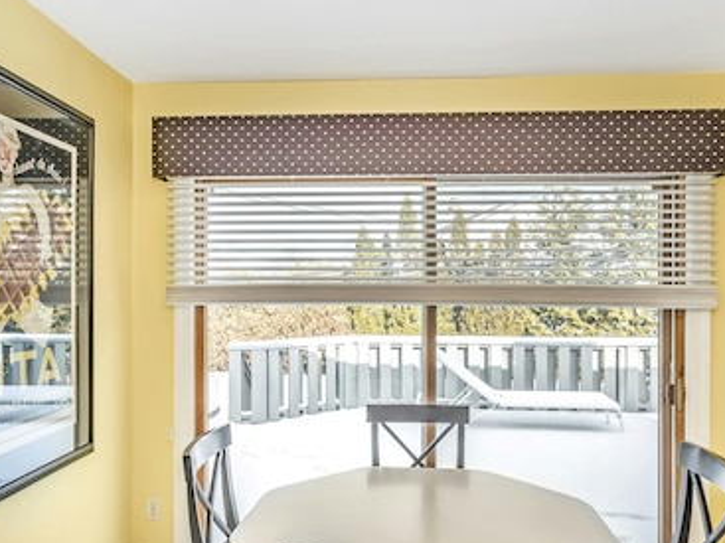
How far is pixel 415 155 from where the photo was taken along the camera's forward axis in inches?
123

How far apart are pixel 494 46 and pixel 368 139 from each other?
0.70 meters

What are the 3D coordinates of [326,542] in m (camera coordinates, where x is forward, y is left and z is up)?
(1.83, 0.10, -0.76)

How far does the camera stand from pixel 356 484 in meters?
2.39

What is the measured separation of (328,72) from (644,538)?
2702 millimetres

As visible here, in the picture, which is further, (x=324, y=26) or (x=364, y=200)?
(x=364, y=200)

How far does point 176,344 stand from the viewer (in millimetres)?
3259

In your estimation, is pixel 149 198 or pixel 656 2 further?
pixel 149 198

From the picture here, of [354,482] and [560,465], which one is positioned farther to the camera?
[560,465]

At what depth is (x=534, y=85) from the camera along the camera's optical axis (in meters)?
3.15

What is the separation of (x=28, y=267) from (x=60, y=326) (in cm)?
31

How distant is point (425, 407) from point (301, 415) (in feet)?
2.60

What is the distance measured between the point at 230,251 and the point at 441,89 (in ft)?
4.18

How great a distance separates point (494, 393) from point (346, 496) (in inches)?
49.1

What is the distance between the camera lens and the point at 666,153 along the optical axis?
3.03 m

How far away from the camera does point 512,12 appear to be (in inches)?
96.5

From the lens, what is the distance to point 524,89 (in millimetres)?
3157

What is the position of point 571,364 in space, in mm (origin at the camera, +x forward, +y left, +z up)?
(3225, -1018, -454)

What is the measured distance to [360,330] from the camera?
10.8ft

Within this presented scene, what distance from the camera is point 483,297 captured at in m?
3.12

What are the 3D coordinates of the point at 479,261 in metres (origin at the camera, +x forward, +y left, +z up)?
(3.14, -0.55, 0.04)
